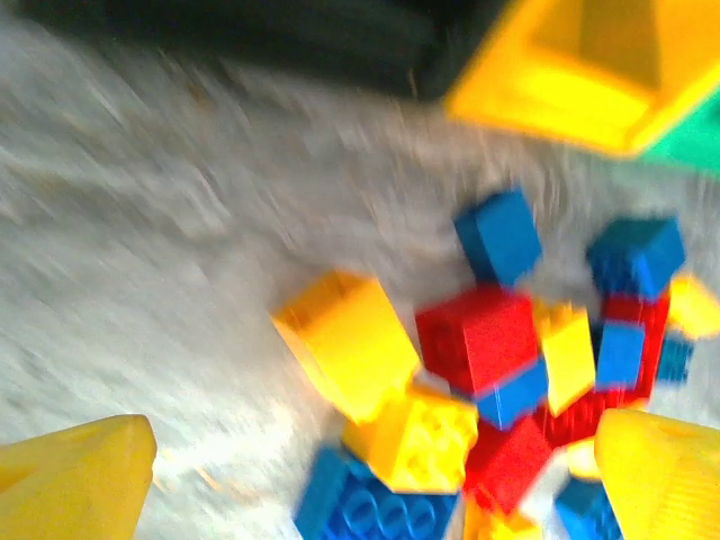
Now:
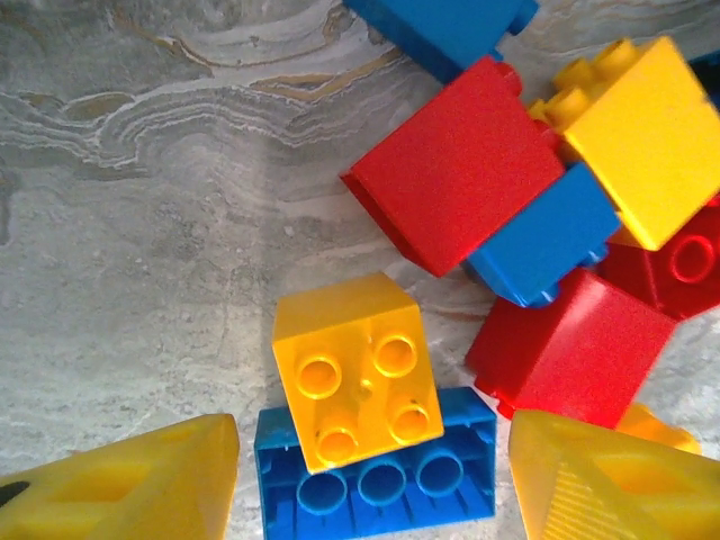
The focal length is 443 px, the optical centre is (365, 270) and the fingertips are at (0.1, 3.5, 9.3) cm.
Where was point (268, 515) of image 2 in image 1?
out of view
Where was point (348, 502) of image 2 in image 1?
out of view
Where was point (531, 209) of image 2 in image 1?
[520, 378]
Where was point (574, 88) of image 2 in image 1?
[548, 321]
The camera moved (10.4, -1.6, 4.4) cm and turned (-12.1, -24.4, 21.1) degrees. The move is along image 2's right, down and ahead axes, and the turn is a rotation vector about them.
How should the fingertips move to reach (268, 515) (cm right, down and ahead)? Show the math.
Match in image 1: out of view, so can't triangulate
Depth ≈ 11.5 cm
Right of the camera = (x − centre x) × depth ÷ focal length = (268 − 365) × 11.5 ÷ 443 = -2.5 cm
Down from the camera = (y − centre y) × depth ÷ focal length = (515 − 270) × 11.5 ÷ 443 = 6.4 cm
Offset = (right, down, depth) − fingertips = (-2.5, 6.4, 11.5) − (0.1, 3.5, 9.3) = (-2.6, 2.9, 2.2) cm
Between the fingers? no
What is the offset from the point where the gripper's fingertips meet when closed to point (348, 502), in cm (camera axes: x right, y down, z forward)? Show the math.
Match in image 1: out of view, so can't triangulate
Depth ≈ 12.5 cm
Right of the camera = (x − centre x) × depth ÷ focal length = (348 − 365) × 12.5 ÷ 443 = -0.5 cm
Down from the camera = (y − centre y) × depth ÷ focal length = (502 − 270) × 12.5 ÷ 443 = 6.5 cm
Offset = (right, down, depth) − fingertips = (-0.5, 6.5, 12.5) − (0.1, 3.5, 9.3) = (-0.6, 3.0, 3.2) cm
Between the fingers? no
